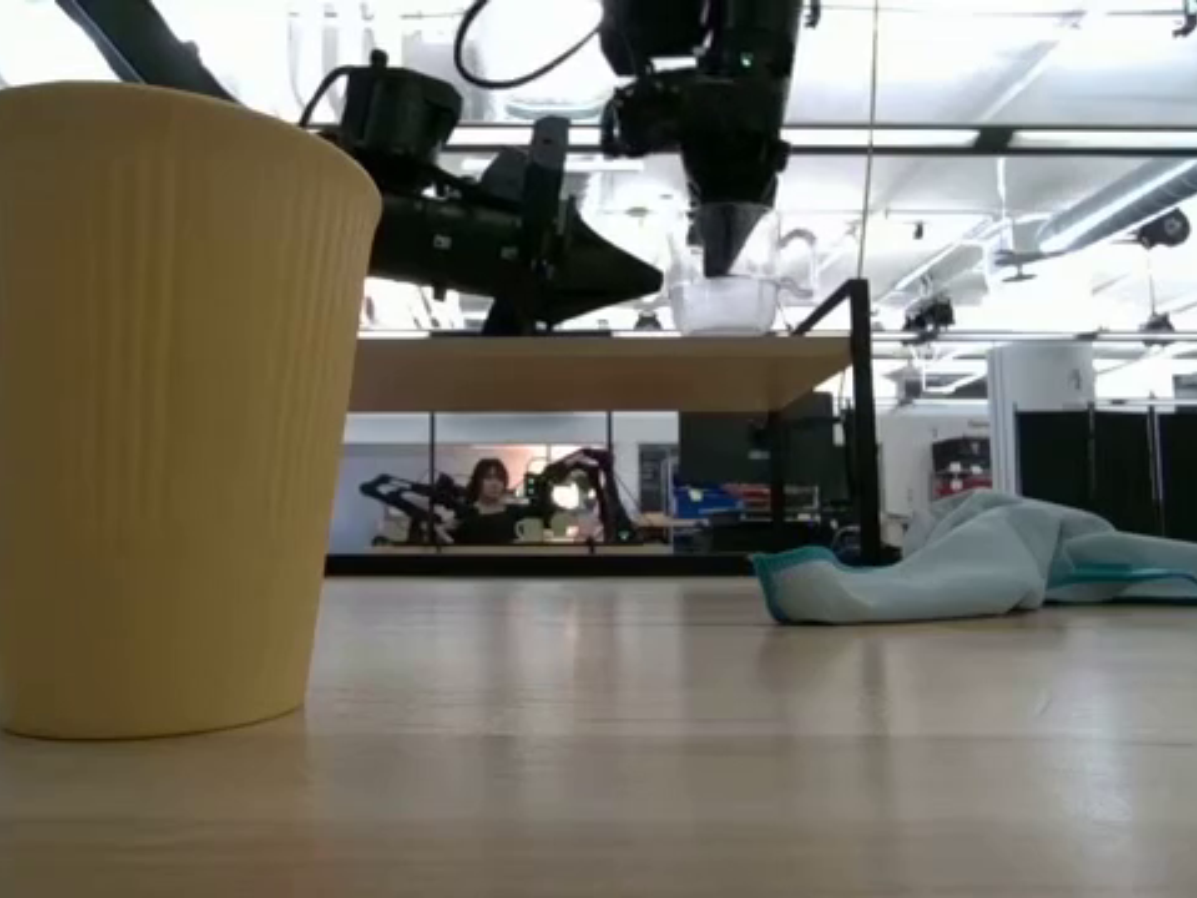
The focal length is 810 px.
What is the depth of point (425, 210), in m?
0.502
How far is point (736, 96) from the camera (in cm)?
45.5
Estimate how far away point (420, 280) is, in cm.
52.1
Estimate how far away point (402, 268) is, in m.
0.511
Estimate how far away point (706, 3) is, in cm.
56.0
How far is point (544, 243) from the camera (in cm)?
50.5
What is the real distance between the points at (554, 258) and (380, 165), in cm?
12.6
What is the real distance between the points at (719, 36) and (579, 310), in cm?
19.9
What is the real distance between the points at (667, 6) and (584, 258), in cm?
18.6
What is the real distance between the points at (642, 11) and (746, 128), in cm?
11.6
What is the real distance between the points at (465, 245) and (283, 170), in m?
0.113
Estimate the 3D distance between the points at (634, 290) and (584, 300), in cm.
3.4
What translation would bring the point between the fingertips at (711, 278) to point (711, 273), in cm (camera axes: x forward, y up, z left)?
-0.9, 0.1, 0.2
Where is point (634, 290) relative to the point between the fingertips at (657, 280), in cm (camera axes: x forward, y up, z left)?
-0.6, -0.8, 1.5
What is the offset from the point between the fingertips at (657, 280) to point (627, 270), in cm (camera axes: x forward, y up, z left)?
-1.4, 0.3, 2.1
